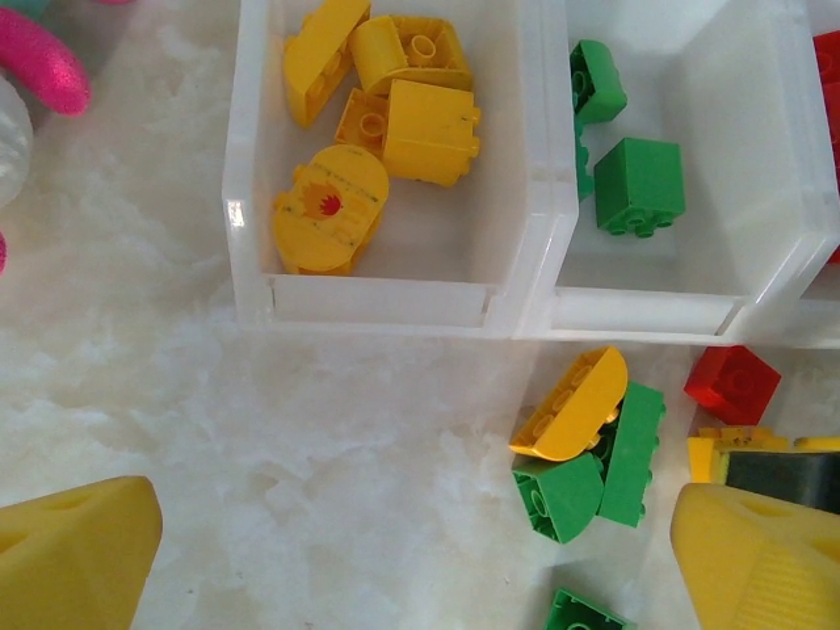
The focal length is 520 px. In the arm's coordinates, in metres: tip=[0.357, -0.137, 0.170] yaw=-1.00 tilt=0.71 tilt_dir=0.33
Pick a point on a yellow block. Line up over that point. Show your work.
Yellow block: at (565, 425)
Spot straight below the gripper: (347, 467)
Offset right in the picture ≈ 0.094 m
Offset up in the picture ≈ 0.019 m
Picture right, in the arm's axes = (cos(yaw), sin(yaw)) = (cos(-1.00), sin(-1.00)) = (0.540, -0.841)
Picture up, in the arm's axes = (-sin(yaw), cos(yaw)) = (0.841, 0.540)
Move = offset right * picture right + offset up * picture up = 0.094 * (0.540, -0.841) + 0.019 * (0.841, 0.540) = (0.067, -0.069) m
New position = tip + move = (0.357, -0.137) + (0.067, -0.069) = (0.424, -0.206) m
Distance to move = sqrt(0.067^2 + (-0.069)^2) = 0.096 m
Lined up already (within 0.02 m)? 0.096 >= 0.02, so no
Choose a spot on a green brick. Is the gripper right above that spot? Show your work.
Green brick: at (639, 190)
Spot straight below the gripper: (347, 467)
Offset right in the picture ≈ 0.137 m
Offset up in the picture ≈ 0.134 m
Picture right, in the arm's axes = (cos(yaw), sin(yaw)) = (cos(-1.00), sin(-1.00)) = (0.540, -0.841)
Picture up, in the arm's axes = (-sin(yaw), cos(yaw)) = (0.841, 0.540)
Move = offset right * picture right + offset up * picture up = 0.137 * (0.540, -0.841) + 0.134 * (0.841, 0.540) = (0.187, -0.043) m
New position = tip + move = (0.357, -0.137) + (0.187, -0.043) = (0.544, -0.180) m
Distance to move = sqrt(0.187^2 + (-0.043)^2) = 0.192 m
Lined up (within 0.02 m)? 0.192 >= 0.02, so no
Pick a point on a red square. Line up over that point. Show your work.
Red square: at (730, 383)
Spot straight below the gripper: (347, 467)
Offset right in the picture ≈ 0.189 m
Offset up in the picture ≈ 0.041 m
Picture right, in the arm's axes = (cos(yaw), sin(yaw)) = (cos(-1.00), sin(-1.00)) = (0.540, -0.841)
Picture up, in the arm's axes = (-sin(yaw), cos(yaw)) = (0.841, 0.540)
Move = offset right * picture right + offset up * picture up = 0.189 * (0.540, -0.841) + 0.041 * (0.841, 0.540) = (0.137, -0.137) m
New position = tip + move = (0.357, -0.137) + (0.137, -0.137) = (0.494, -0.274) m
Distance to move = sqrt(0.137^2 + (-0.137)^2) = 0.194 m
Lined up already (within 0.02 m)? 0.194 >= 0.02, so no
